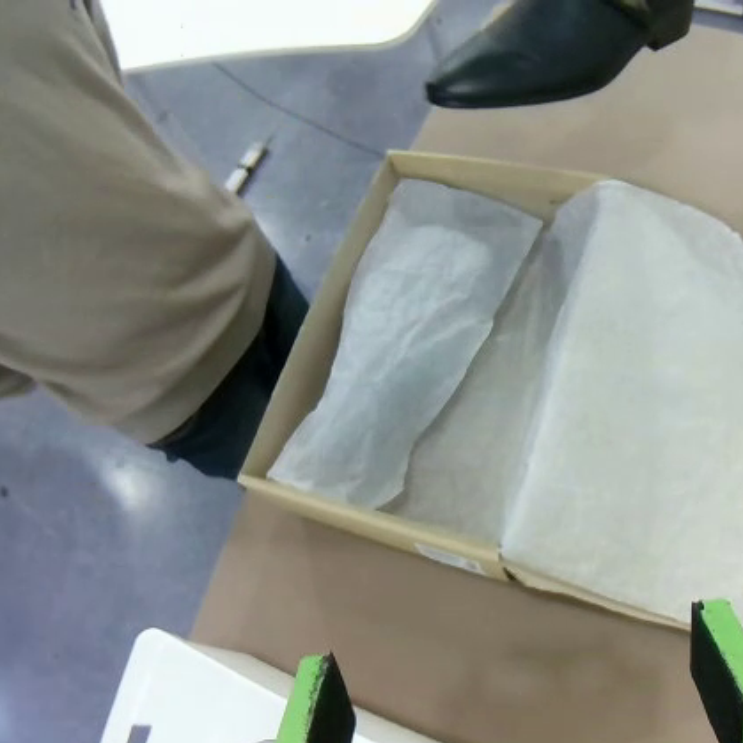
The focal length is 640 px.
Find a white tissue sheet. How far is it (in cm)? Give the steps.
Position in the image: (438, 266)
Endpoints: (345, 319), (461, 376)
Size in the image = √((461 − 345)² + (376 − 319)²) = 129 px
True size ≈ 11.3 cm
Depth = focal length × true size / size in the image = 640 × 11.3 / 129 = 56.1 cm
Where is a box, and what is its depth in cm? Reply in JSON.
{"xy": [538, 190], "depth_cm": 55.0}
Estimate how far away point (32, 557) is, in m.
1.727
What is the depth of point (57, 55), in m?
0.378
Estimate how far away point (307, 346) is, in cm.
52.3
